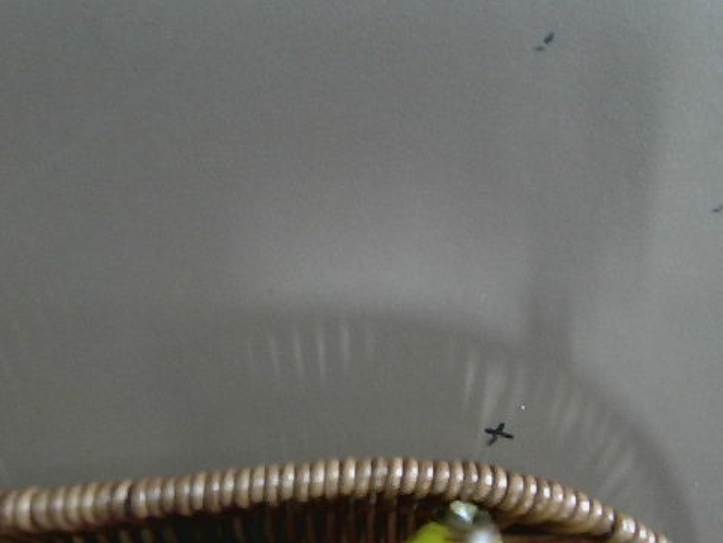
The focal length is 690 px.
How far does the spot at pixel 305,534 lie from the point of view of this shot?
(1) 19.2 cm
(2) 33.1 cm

1

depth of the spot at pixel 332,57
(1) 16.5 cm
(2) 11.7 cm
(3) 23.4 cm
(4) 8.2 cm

1

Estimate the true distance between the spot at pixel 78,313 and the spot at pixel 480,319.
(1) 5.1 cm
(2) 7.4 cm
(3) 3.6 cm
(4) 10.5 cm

4

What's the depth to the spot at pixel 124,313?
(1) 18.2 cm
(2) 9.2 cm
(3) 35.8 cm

1

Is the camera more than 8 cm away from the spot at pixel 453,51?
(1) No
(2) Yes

2

